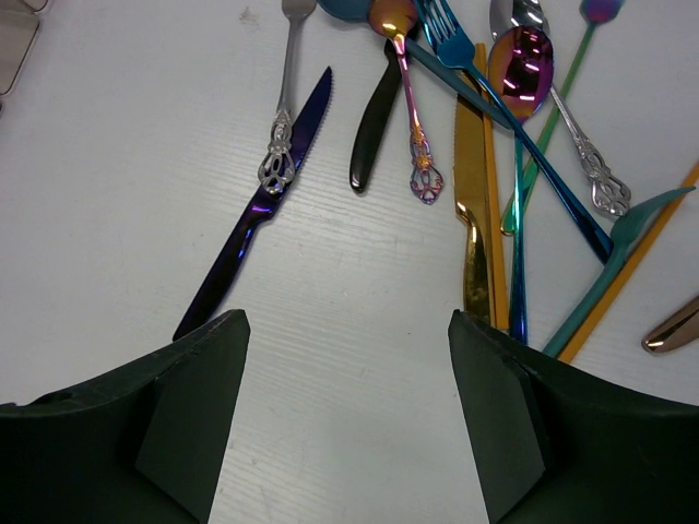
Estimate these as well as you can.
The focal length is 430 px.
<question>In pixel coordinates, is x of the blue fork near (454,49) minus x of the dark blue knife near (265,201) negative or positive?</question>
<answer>Positive.</answer>
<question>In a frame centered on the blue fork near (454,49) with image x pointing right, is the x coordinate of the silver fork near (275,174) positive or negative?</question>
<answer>Negative.</answer>
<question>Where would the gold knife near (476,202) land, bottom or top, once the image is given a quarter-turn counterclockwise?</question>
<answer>Top.</answer>
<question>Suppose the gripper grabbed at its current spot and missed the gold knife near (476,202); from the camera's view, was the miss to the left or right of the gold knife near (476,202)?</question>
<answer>Left.</answer>
